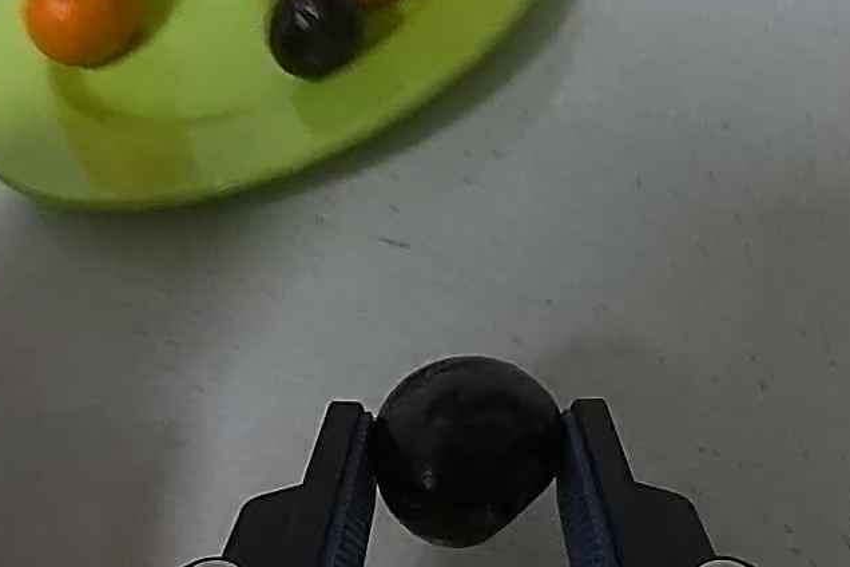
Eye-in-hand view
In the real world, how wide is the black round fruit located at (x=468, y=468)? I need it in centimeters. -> 2.8 centimeters
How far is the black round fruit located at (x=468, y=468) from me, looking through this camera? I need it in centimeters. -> 10.8 centimeters
